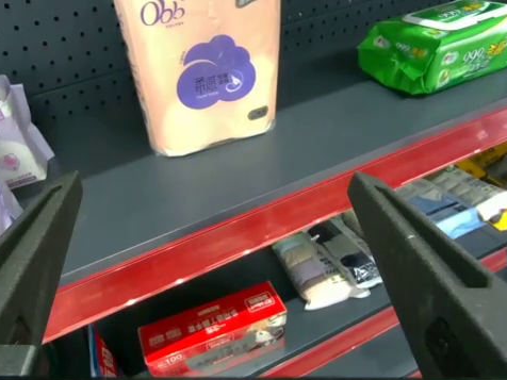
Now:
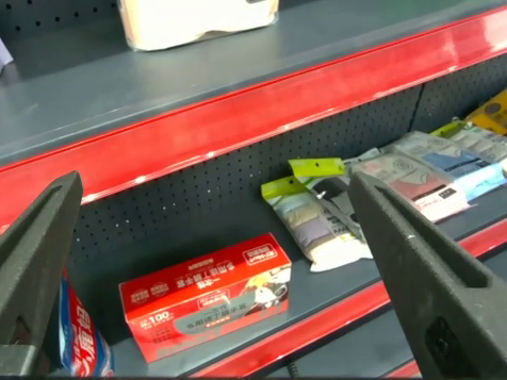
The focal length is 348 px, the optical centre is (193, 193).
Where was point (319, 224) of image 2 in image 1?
[312, 264]
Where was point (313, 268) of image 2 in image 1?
[307, 307]
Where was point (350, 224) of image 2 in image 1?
[340, 266]
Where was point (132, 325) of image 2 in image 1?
[151, 366]
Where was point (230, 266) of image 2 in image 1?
[234, 313]
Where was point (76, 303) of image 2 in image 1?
[101, 345]
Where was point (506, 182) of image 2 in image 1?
[480, 225]
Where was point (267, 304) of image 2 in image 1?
[266, 343]
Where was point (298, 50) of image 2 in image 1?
[290, 173]
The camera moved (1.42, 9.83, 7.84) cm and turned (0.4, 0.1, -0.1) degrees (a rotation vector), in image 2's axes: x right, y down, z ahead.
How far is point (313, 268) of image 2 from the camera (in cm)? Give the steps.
Match in image 1: (307, 307)
Lens distortion: small
Corrected for the turn = (307, 307) rotated by (-0.4, -0.1, 0.1) degrees = (306, 310)
Disparity in y = 310 - 268 = 42 px
Pixels from centre = 310 - 193 = 117 px
Depth = (focal length * move down - pixels from centre * move ahead) / disparity = (348 * 9.83 - 117 * 7.84) / 42 = (3420.84 - 917.28) / 42 = 2503.56 / 42 = 59.6 cm
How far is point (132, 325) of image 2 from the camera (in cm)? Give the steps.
Match in image 1: (151, 366)
Lens distortion: small
Corrected for the turn = (151, 366) rotated by (-0.4, -0.1, 0.1) degrees = (150, 369)
Disparity in y = 369 - 325 = 44 px
Pixels from centre = 369 - 193 = 176 px
Depth = (focal length * move down - pixels from centre * move ahead) / disparity = (348 * 9.83 - 176 * 7.84) / 44 = (3420.84 - 1379.84) / 44 = 2041 / 44 = 46.4 cm
